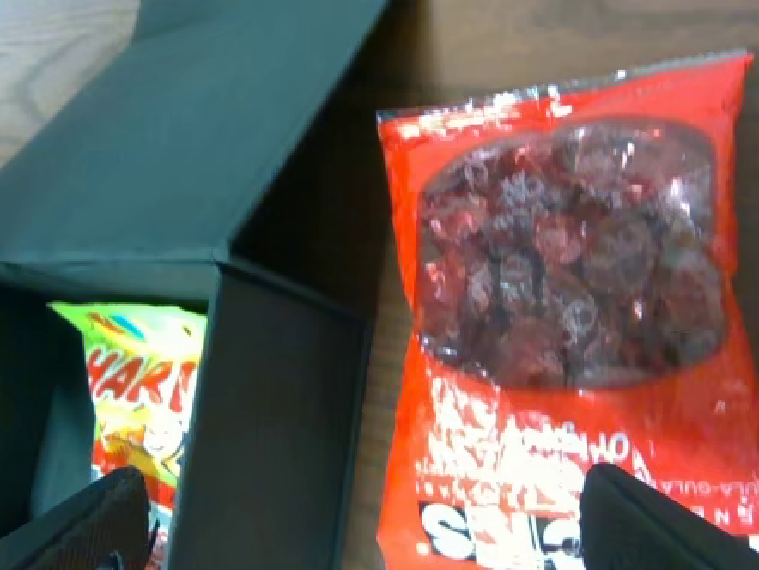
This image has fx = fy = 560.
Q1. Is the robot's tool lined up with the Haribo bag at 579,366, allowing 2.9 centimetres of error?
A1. Nope.

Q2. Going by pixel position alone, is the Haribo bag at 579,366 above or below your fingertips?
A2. Above.

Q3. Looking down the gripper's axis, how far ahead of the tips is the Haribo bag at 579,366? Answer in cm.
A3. 5.5

